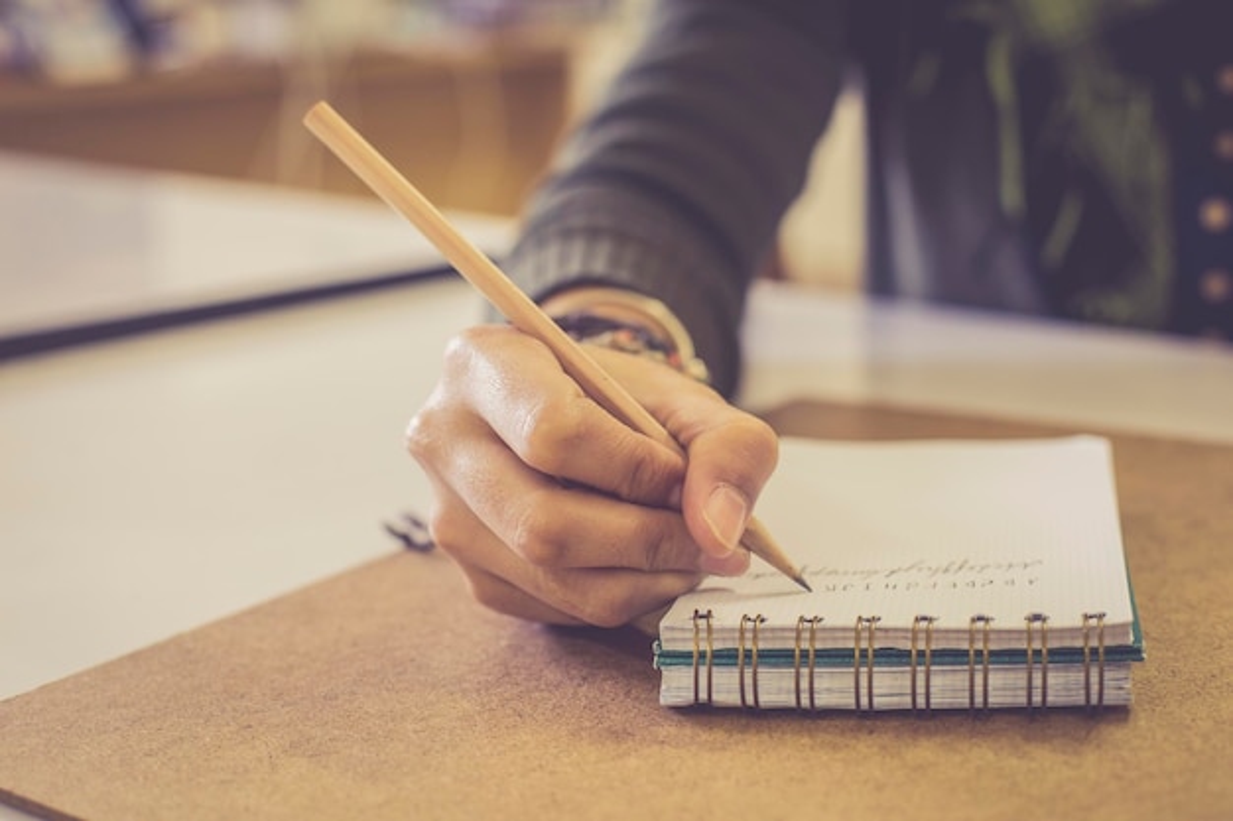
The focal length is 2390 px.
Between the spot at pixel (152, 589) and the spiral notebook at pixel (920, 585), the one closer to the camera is the spiral notebook at pixel (920, 585).
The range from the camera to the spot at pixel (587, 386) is 549 mm.
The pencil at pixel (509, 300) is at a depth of 546 mm.
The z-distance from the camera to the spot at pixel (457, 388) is 565 mm.
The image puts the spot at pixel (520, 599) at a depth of 570 mm.
